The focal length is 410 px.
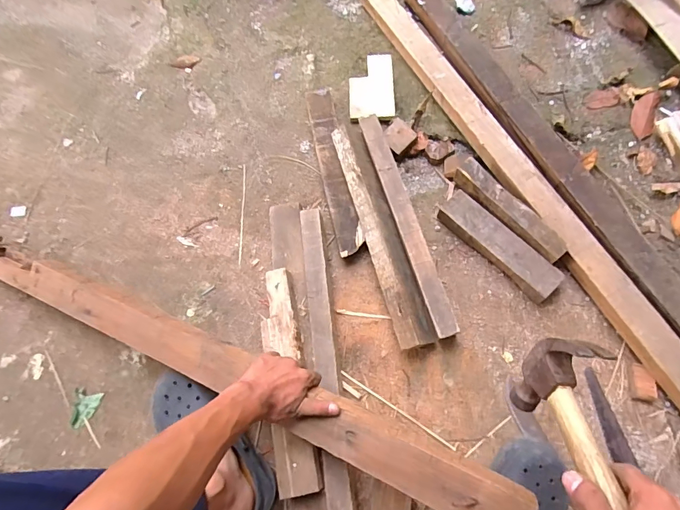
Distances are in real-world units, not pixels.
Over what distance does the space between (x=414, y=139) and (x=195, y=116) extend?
50.0cm

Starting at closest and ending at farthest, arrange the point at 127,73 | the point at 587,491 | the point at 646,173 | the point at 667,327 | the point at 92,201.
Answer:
the point at 587,491, the point at 667,327, the point at 646,173, the point at 92,201, the point at 127,73

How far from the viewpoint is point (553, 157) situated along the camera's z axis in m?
0.785

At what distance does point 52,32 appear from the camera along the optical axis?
1.082 m

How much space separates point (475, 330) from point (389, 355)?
163mm

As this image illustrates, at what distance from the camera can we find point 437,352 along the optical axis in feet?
2.358

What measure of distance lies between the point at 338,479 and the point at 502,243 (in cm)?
48.6

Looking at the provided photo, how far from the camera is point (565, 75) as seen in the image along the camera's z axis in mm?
909

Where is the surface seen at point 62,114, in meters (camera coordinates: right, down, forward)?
(-0.646, -0.328, 0.985)

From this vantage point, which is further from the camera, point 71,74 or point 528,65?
point 71,74

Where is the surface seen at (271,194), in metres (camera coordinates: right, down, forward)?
(-0.141, -0.126, 0.855)

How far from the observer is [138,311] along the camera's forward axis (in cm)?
66.9

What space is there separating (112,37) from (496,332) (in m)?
1.165

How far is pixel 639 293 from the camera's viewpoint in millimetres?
673

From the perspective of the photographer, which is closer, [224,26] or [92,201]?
[92,201]

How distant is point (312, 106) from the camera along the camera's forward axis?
2.882ft

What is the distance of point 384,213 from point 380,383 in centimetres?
31.2

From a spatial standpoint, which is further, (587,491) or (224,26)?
(224,26)

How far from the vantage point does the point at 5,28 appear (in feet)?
3.597

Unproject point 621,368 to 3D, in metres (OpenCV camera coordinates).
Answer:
(0.487, 0.197, 0.677)

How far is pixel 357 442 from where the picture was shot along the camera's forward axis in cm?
54.5

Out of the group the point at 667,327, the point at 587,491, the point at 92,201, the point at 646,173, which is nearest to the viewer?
the point at 587,491

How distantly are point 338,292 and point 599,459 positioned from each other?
1.665ft
